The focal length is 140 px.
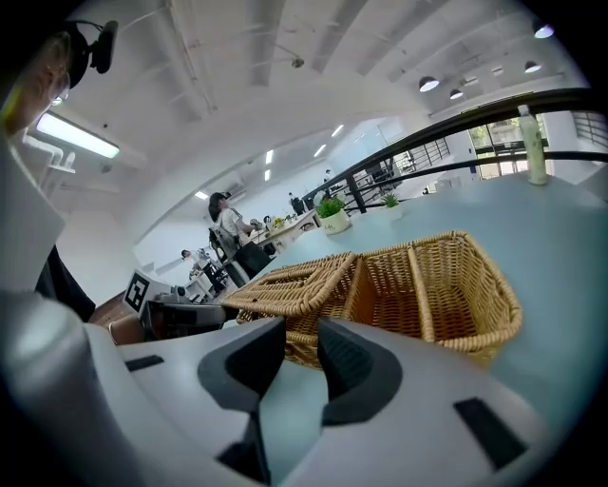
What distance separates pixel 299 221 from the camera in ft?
5.774

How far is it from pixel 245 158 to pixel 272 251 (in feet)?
6.574

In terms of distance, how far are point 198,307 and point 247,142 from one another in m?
2.976

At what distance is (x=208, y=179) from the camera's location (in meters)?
2.110

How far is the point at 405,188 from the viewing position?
3.307 meters

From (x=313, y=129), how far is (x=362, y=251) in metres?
3.276

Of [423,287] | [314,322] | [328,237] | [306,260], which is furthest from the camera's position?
[328,237]

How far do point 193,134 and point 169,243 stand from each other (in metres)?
2.823

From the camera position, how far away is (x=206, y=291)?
3.519 m

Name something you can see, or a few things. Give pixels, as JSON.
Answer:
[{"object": "long strip light", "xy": [76, 139]}]

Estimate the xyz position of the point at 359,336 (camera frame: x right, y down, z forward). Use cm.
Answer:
(3.1, 4.9, 6.7)

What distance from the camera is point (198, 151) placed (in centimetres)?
193.8

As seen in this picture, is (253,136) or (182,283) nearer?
(253,136)

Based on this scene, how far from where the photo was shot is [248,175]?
15.569 ft

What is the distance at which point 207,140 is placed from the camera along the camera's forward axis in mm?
1945

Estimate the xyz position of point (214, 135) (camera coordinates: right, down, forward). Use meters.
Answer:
(-1.617, -2.018, 1.964)

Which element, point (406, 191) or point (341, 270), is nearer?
point (341, 270)

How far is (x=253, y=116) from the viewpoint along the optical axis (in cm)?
210.4
